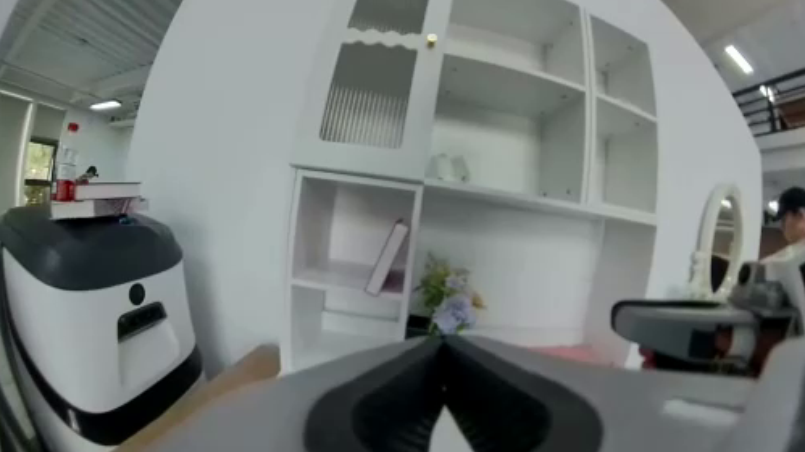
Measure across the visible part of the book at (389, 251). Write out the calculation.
Real size ≈ 16.6 cm
Opposite edges: (370, 294), (404, 221)
Size in pixels = √((404 - 370)² + (294 - 221)²) = 81 px
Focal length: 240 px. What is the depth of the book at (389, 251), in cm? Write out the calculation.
Depth = focal length × real size / size in pixels = 240 × 16.6 / 81 = 49.2 cm
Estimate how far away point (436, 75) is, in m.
0.501
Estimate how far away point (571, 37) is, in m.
0.597
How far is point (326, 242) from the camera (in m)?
0.718
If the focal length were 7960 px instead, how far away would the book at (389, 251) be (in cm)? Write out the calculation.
Depth = focal length × real size / size in pixels = 7960 × 16.6 / 81 = 1631.3 cm
